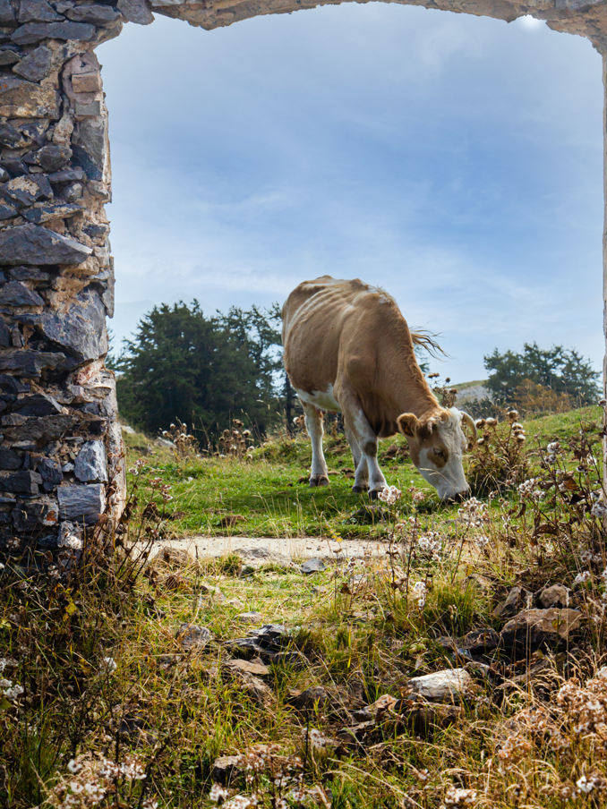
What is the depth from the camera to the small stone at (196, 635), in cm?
372.7
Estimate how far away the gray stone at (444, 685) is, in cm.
314.6
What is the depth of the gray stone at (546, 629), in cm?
346.1
